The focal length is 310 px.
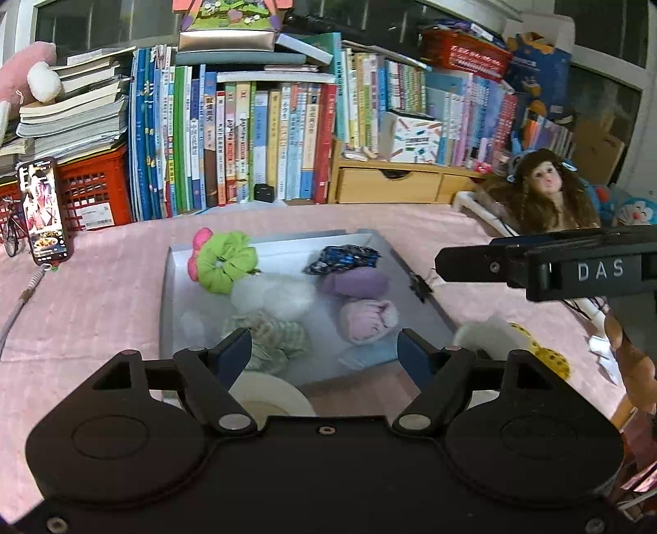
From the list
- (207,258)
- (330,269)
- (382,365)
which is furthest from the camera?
(330,269)

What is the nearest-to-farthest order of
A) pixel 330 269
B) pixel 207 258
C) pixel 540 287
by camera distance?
pixel 540 287 → pixel 207 258 → pixel 330 269

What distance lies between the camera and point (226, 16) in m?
0.39

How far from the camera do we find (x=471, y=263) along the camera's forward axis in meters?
0.14

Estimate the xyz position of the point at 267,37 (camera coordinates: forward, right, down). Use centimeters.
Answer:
(40.6, -9.8, -36.6)

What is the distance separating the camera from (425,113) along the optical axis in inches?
23.58

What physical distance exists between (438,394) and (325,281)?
28.4 cm

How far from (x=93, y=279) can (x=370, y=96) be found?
22.72 inches

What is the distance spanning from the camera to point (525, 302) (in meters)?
0.41

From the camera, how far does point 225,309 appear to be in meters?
0.33

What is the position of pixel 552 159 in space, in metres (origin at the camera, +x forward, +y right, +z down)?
(0.465, 0.448, -0.198)

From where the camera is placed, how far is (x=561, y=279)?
90 mm

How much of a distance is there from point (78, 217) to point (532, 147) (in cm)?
98.9

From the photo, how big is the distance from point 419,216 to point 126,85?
1.876 ft

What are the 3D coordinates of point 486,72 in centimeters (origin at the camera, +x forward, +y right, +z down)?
(55.2, 37.7, -44.0)

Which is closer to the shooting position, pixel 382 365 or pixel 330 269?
pixel 382 365

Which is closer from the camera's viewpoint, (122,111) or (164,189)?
(122,111)

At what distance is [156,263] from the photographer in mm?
375

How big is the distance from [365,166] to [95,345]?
0.52 metres

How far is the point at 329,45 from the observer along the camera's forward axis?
0.45 meters

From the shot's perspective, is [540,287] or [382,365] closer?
[540,287]

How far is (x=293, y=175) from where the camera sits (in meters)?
0.57

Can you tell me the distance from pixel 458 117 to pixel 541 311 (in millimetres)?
432
